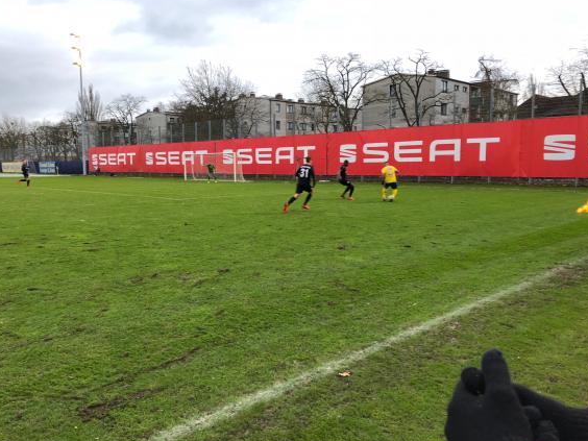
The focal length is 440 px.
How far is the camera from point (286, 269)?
20.3ft

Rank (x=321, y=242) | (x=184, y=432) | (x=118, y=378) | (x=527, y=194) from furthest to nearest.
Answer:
1. (x=527, y=194)
2. (x=321, y=242)
3. (x=118, y=378)
4. (x=184, y=432)

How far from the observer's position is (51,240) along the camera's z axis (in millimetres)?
8676

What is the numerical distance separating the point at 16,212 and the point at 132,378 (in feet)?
42.7

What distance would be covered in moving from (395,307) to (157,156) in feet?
134

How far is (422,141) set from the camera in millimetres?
25727

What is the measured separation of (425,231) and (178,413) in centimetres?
742

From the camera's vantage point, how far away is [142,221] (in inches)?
448

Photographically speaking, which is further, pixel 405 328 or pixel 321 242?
pixel 321 242

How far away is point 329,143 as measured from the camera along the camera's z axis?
2994cm

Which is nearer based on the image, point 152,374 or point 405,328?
point 152,374

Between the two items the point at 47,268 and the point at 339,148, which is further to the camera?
the point at 339,148

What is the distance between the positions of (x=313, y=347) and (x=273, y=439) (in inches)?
48.5

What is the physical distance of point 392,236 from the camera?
8.77 m

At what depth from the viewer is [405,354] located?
3481 millimetres

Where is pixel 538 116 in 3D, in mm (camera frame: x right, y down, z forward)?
(12282, -5240, 22427)

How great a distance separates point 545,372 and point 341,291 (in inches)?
93.5

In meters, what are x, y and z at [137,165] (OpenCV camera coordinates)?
(-15.86, -5.59, 44.74)

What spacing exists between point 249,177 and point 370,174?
36.0ft

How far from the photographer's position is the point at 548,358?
11.1 feet

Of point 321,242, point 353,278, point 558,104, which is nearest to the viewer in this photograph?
point 353,278

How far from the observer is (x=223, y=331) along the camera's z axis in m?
4.02

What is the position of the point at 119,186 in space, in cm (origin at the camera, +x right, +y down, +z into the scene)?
(-1129, -223, 2861)
